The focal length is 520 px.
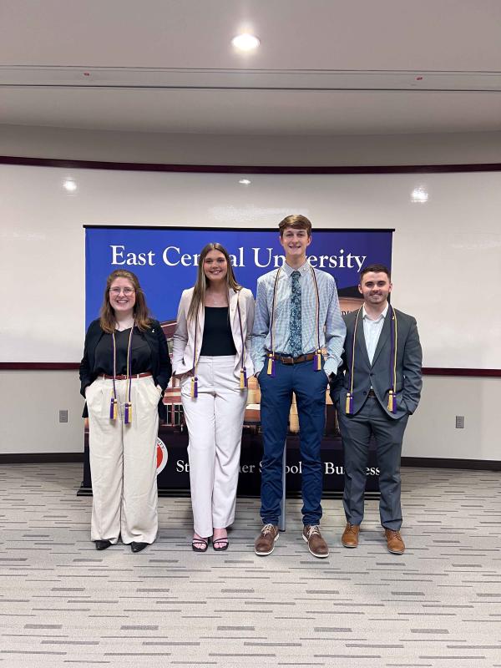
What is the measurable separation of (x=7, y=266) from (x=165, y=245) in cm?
158

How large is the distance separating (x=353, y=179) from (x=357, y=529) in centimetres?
313

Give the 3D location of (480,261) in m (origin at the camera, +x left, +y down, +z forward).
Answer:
(-2.14, -0.67, 4.82)

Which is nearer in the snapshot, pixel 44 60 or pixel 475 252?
pixel 44 60

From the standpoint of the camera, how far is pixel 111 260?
4.29 meters

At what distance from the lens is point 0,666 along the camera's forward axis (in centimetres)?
204

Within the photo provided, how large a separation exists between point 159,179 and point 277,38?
6.34 feet

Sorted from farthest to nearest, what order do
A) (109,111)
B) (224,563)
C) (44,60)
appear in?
1. (109,111)
2. (44,60)
3. (224,563)

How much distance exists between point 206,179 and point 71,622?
372cm

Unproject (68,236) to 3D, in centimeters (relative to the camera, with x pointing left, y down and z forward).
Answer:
(168, -90, 479)

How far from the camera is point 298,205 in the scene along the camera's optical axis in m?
4.86

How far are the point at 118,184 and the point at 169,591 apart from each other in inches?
140

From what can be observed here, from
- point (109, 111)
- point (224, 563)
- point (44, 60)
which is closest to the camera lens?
point (224, 563)

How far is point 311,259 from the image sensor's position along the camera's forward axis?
432cm

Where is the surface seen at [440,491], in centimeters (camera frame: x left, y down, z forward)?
(-156, 129, 426)

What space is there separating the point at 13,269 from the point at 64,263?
18.0 inches

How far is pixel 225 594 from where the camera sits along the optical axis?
102 inches

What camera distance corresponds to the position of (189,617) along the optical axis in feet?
7.80

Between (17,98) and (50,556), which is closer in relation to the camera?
(50,556)

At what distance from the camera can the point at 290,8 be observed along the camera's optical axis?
2883 mm

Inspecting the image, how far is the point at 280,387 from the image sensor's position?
9.87ft

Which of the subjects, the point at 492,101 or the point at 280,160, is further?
the point at 280,160

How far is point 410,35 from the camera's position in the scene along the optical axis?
3131 millimetres
